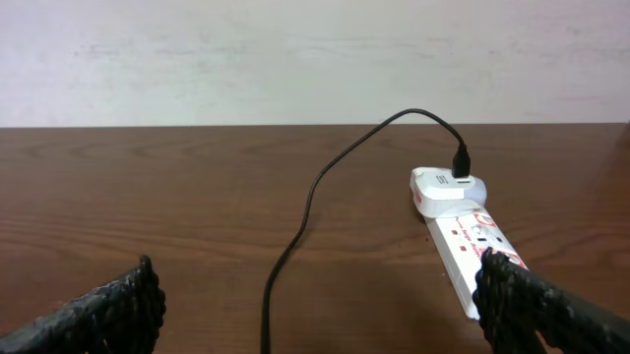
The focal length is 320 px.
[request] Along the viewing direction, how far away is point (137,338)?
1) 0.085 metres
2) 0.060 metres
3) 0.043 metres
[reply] 1) 0.085 metres
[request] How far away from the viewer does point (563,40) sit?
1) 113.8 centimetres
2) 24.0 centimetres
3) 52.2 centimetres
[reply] 3) 52.2 centimetres
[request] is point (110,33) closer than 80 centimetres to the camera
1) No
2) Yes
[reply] 2) Yes
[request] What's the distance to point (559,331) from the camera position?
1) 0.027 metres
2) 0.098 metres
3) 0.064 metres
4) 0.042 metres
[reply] 3) 0.064 metres
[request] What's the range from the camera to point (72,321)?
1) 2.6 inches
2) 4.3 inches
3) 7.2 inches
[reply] 1) 2.6 inches
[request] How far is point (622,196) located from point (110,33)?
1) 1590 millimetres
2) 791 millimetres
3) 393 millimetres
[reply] 2) 791 millimetres
